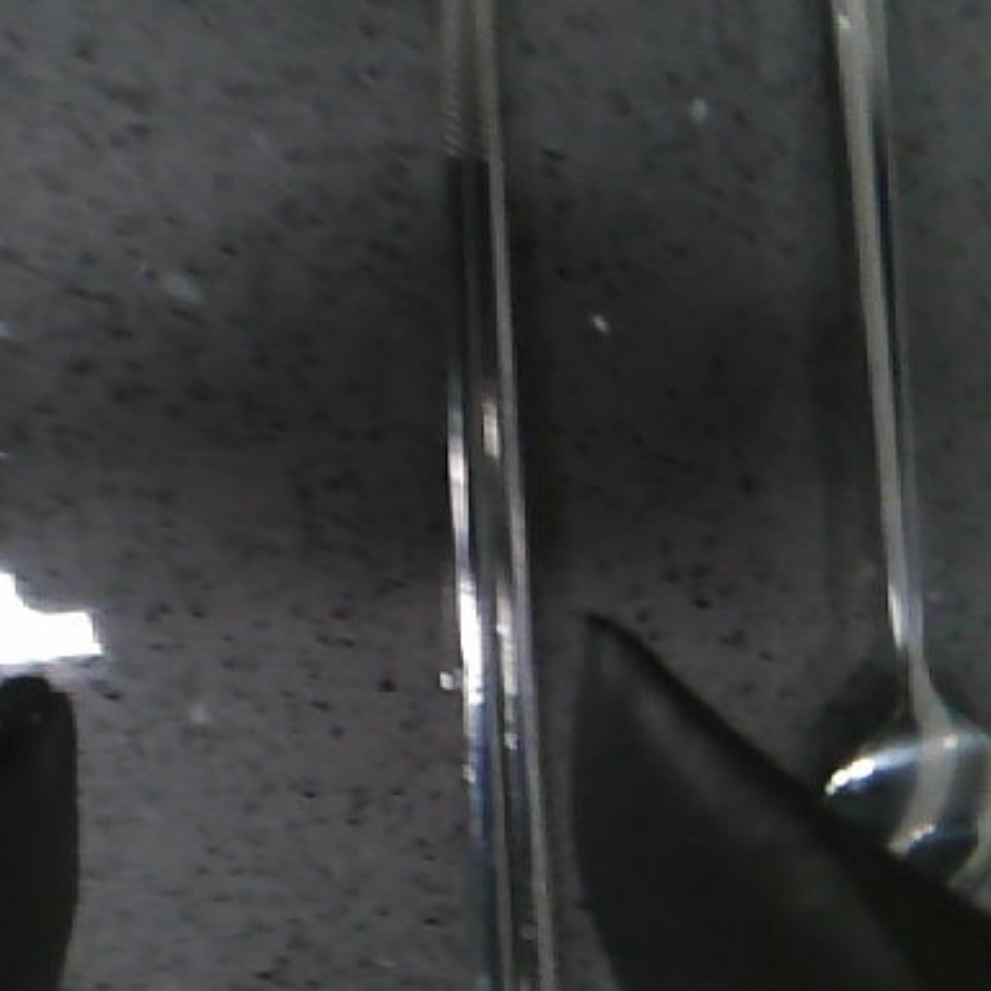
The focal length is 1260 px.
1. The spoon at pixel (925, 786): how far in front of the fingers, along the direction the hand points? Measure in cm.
8.4
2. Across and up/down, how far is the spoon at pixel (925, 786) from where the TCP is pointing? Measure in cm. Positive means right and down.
(10.1, 6.4)
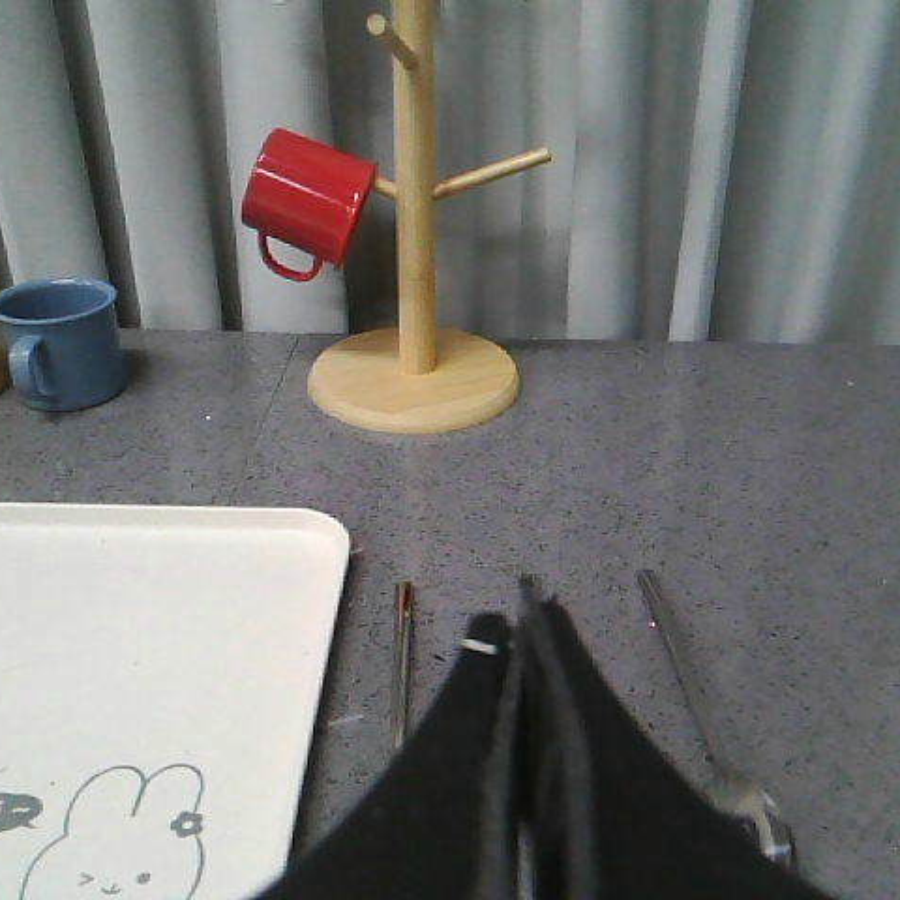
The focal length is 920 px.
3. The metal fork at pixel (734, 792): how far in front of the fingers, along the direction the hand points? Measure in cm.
19.7
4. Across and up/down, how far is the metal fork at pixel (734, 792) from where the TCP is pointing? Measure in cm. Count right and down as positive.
(8.6, 19.4)
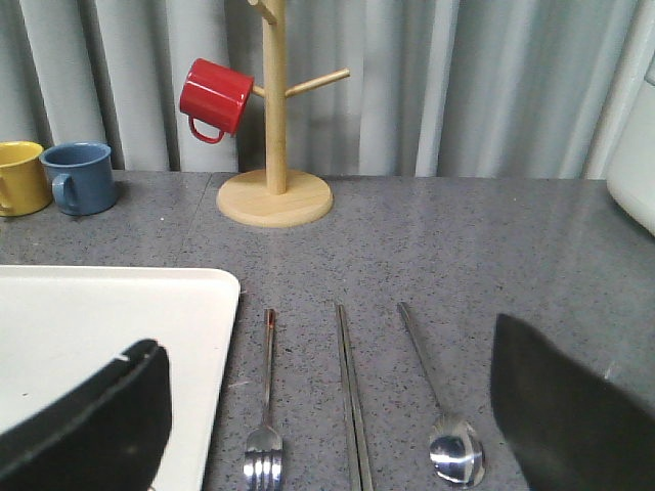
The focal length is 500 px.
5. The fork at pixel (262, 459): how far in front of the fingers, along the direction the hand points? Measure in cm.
16.0
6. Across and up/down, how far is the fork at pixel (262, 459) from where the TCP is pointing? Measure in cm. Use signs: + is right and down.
(-4.4, 18.3)
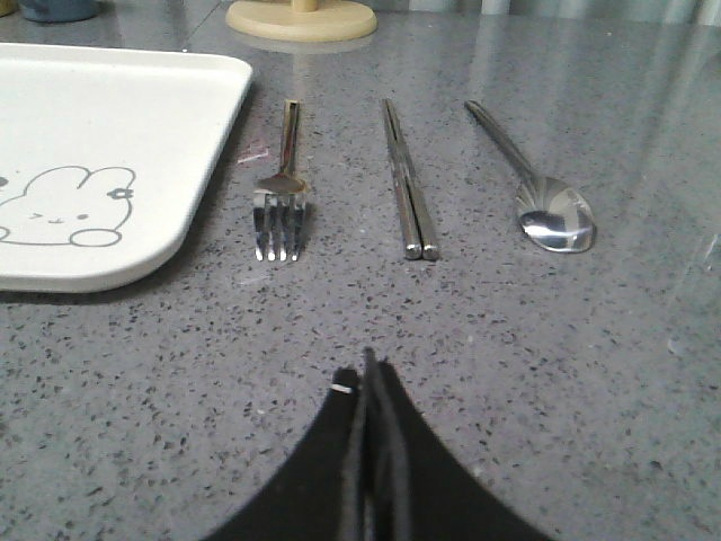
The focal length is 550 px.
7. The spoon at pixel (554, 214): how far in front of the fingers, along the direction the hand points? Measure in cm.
16.3
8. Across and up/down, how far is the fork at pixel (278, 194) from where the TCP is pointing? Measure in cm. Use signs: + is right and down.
(-3.8, -1.2)
